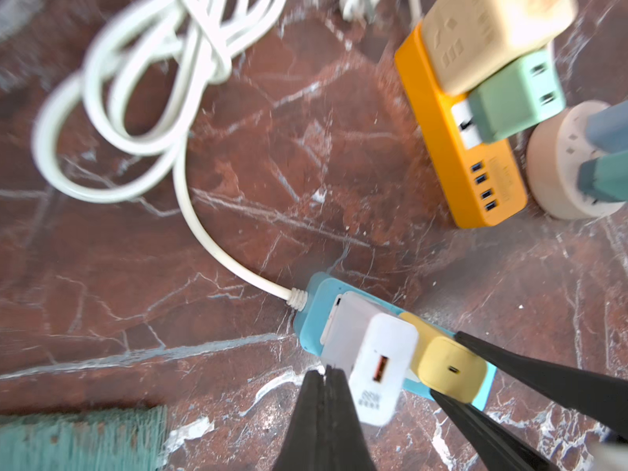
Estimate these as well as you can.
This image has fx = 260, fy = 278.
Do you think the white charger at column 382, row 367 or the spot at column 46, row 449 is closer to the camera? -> The white charger at column 382, row 367.
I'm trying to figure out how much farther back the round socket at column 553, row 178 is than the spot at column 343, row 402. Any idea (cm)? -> 15.2 cm.
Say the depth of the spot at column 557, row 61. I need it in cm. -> 26.2 cm.
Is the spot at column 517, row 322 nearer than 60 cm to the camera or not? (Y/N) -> Y.
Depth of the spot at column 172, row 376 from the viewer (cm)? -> 18.6 cm.
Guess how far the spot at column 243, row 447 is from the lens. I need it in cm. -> 19.4 cm.
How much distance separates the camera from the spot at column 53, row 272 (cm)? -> 17.5 cm.
